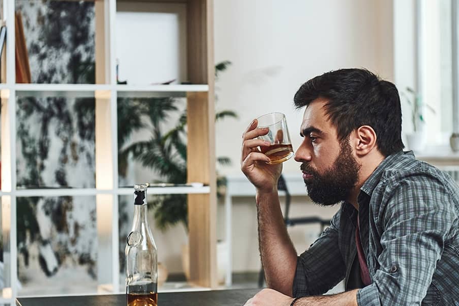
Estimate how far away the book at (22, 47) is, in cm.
306.2
